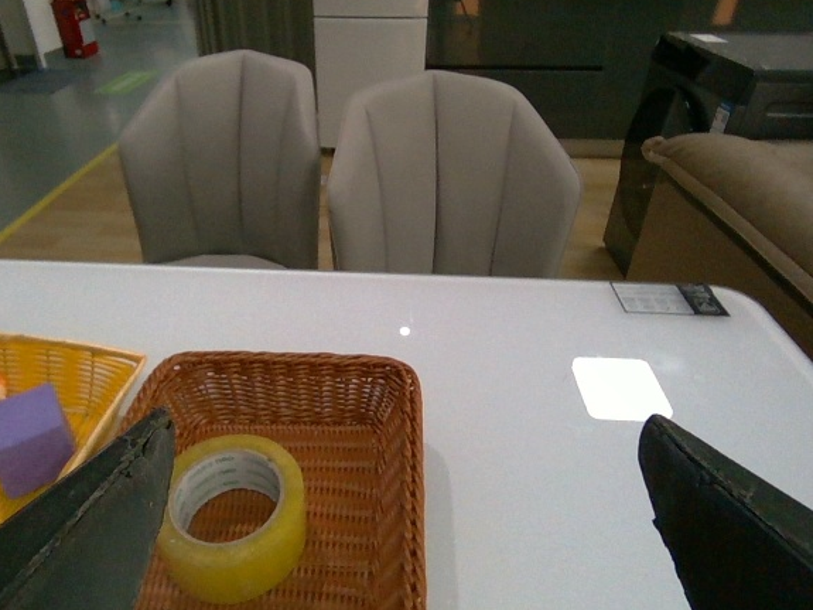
Is the tape @ <229, 572> left or right of the robot hand?
left
remaining gripper advance to the tape @ <229, 572>?
15.3 centimetres
Teleop check: in the wrist view, should I jog up or down to line up with the tape @ <229, 572>, and how far?
26.8 centimetres down
